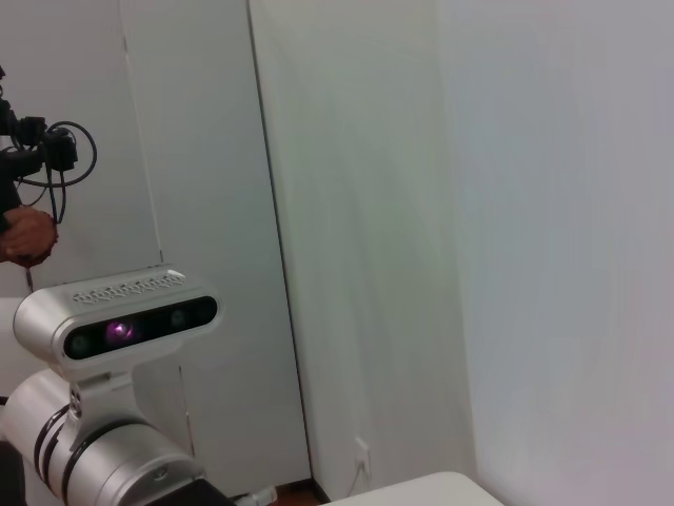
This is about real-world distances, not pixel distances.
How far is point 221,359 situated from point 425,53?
1441 mm

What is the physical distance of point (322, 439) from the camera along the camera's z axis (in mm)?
2129

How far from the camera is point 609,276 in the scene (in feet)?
1.789

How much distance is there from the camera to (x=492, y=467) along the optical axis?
0.778 m

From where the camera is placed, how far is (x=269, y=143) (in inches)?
82.79

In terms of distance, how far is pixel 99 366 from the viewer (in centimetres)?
31.3

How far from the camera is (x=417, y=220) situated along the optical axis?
4.017ft

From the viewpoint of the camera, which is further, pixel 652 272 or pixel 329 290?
pixel 329 290

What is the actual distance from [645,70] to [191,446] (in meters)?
2.081

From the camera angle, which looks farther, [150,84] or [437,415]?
[150,84]

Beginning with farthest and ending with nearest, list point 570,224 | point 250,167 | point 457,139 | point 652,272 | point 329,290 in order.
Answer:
1. point 250,167
2. point 329,290
3. point 457,139
4. point 570,224
5. point 652,272

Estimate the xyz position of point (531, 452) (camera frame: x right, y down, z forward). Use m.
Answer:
(0.203, 0.215, 0.697)

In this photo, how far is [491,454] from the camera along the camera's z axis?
2.546ft

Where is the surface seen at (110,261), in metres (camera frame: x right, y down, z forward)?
(-0.754, 0.024, 2.068)

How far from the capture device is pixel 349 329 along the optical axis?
1.687 m

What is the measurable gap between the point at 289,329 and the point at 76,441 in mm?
1935

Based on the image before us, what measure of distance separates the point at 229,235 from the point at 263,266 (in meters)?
0.159

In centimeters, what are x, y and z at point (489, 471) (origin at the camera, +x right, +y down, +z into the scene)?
(17.8, 26.6, 78.7)

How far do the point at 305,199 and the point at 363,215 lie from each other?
415mm

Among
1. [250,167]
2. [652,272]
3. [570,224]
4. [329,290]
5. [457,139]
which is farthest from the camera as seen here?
[250,167]

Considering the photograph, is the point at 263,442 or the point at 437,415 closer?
the point at 437,415

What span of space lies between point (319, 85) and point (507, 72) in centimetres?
103.4

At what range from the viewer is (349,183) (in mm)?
1524
